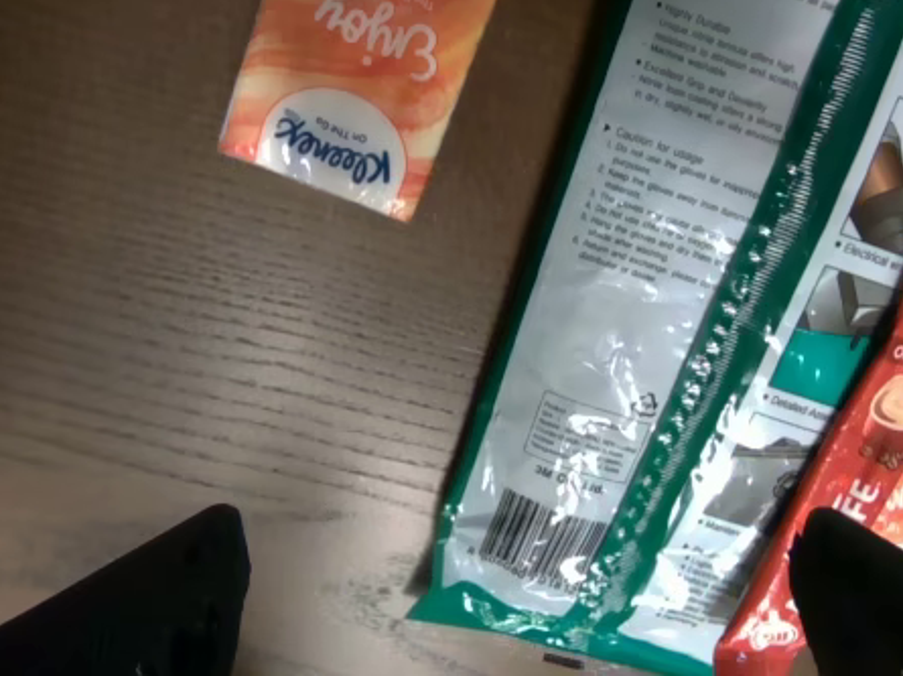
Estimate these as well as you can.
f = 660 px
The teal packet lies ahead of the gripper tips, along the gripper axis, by 4.1 in.
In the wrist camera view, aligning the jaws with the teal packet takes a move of 2.4 in to the right and 0.1 in up.
